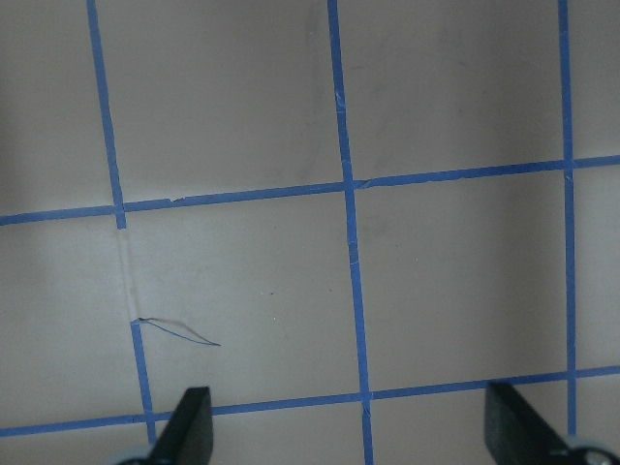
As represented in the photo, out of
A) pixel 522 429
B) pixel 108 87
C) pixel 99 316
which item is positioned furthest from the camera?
pixel 99 316

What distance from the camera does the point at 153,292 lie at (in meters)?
0.494

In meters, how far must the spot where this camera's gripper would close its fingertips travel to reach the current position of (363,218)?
0.339

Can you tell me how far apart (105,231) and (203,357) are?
17.6cm

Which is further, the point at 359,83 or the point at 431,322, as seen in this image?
the point at 431,322

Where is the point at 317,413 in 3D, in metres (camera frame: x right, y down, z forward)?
(0.006, 0.207, 0.517)

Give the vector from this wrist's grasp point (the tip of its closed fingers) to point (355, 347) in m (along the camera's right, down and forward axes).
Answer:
(0.037, 0.071, 0.347)

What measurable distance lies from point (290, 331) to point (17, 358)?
305mm

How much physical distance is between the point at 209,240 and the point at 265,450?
253mm

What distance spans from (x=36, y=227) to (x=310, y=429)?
0.377m

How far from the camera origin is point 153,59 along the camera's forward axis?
46.1 centimetres

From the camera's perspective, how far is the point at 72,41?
1.499 ft

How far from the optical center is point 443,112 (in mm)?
475

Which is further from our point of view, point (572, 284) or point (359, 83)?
point (572, 284)

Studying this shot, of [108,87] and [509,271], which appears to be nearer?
[108,87]

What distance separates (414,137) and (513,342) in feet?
0.847

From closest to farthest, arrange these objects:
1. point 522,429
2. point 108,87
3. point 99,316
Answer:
point 522,429 < point 108,87 < point 99,316

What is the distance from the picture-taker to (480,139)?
479 mm

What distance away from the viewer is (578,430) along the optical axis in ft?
1.727

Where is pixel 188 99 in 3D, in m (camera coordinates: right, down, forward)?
(-0.128, -0.138, 0.467)

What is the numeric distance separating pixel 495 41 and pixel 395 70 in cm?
10.8

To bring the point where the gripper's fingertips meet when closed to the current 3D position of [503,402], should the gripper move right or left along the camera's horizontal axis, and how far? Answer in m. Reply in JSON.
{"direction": "right", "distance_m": 0.044}

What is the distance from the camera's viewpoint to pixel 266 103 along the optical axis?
18.49 inches

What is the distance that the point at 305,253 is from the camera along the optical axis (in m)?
0.492

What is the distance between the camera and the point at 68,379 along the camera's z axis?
504 mm

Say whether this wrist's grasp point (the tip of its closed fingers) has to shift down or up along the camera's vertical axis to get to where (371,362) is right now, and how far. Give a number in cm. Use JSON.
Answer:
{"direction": "down", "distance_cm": 9.0}

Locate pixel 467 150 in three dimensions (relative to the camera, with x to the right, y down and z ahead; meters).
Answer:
(0.166, -0.087, 0.481)
